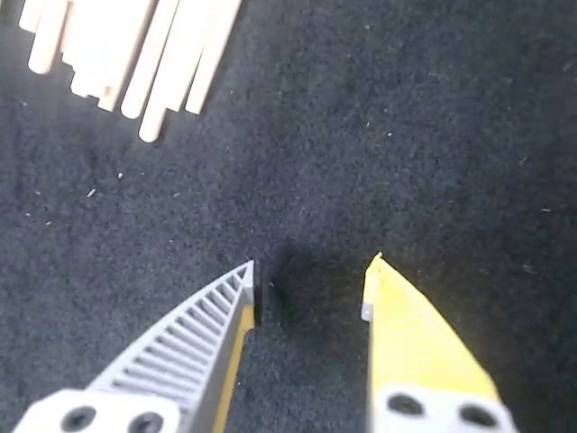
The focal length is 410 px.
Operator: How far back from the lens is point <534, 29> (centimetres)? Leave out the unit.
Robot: 11.6
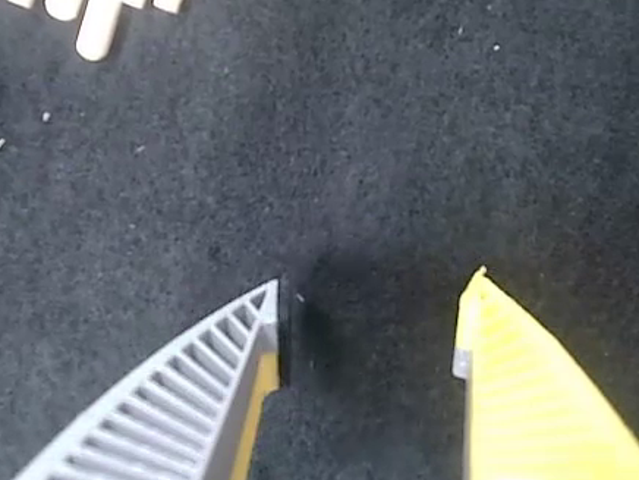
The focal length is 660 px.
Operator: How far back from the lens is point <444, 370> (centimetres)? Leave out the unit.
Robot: 12.7
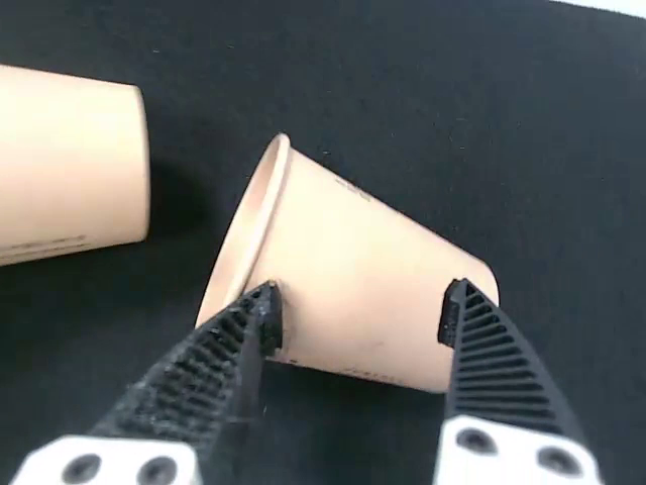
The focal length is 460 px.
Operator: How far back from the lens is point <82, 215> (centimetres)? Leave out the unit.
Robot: 12.9
